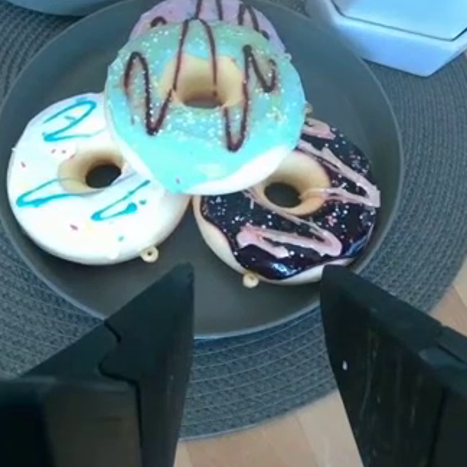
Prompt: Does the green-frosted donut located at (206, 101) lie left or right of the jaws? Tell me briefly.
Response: Left.

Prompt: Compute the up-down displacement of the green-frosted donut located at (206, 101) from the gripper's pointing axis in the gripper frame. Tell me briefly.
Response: Looks like 32mm up.

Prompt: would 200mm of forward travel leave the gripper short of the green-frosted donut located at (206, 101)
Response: No.

